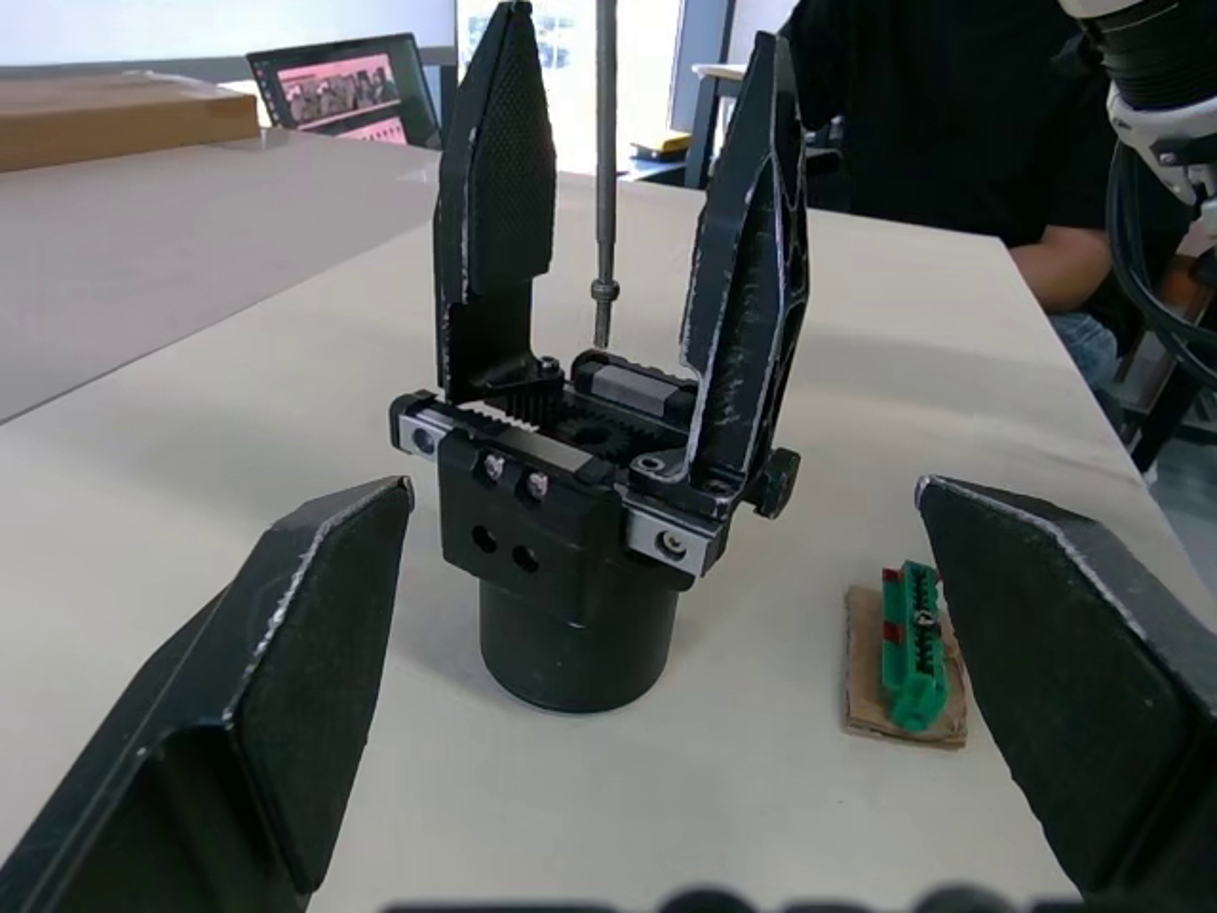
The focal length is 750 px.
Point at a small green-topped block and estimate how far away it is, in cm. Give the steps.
Position in the image: (915, 664)
Opposite edges: (883, 649), (942, 643)
Size in pixels = √((942 − 883)² + (649 − 643)²) = 59 px
Actual size ≈ 1.4 cm
Distance = focal length × actual size ÷ size in pixels = 750 × 1.4 ÷ 59 = 17.8 cm
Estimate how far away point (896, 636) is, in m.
0.184
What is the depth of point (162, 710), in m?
0.058
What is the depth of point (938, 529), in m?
0.098
